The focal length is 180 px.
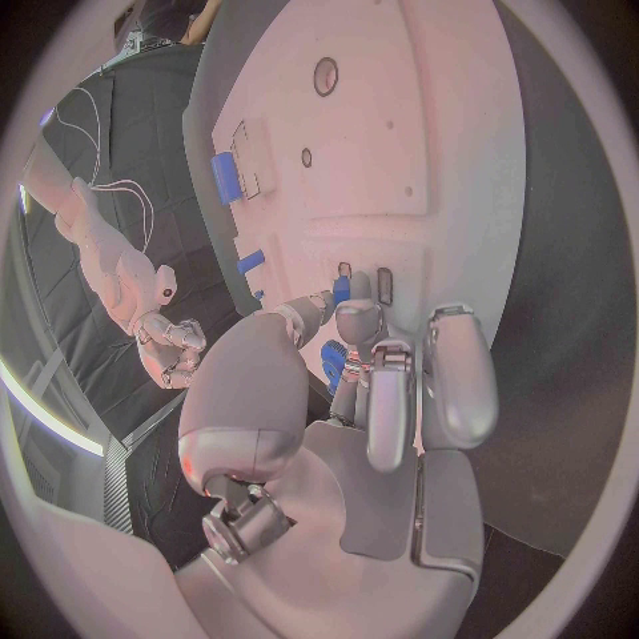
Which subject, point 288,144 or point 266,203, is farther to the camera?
point 266,203

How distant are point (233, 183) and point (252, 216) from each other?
1.91 inches

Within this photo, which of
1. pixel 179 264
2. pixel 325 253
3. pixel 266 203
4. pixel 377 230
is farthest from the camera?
pixel 179 264

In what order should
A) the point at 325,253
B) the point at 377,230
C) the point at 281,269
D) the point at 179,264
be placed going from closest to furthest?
the point at 377,230 → the point at 325,253 → the point at 281,269 → the point at 179,264

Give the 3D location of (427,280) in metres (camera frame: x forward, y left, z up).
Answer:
(0.101, -0.067, 0.022)

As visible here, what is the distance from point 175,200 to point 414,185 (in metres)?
1.131

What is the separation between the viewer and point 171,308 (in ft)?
2.772

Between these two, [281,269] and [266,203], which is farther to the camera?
[281,269]

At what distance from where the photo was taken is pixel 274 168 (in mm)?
153

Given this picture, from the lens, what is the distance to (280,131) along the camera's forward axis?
0.124m

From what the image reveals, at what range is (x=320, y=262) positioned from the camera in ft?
0.550

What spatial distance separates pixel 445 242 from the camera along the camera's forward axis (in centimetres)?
8.3

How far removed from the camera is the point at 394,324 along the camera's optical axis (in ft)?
0.425

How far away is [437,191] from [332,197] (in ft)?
0.237

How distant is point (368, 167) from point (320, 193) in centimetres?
4.7

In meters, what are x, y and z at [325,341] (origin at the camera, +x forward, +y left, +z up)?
(0.241, -0.004, -0.020)

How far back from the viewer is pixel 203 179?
1.199ft

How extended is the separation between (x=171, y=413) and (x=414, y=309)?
1466 mm

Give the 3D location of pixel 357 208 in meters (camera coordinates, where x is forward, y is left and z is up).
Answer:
(0.109, -0.023, 0.060)

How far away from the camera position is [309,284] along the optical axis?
0.200 meters

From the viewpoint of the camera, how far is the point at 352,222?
12.5 centimetres

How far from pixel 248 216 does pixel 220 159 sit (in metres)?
0.082

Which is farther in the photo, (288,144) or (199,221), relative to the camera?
(199,221)
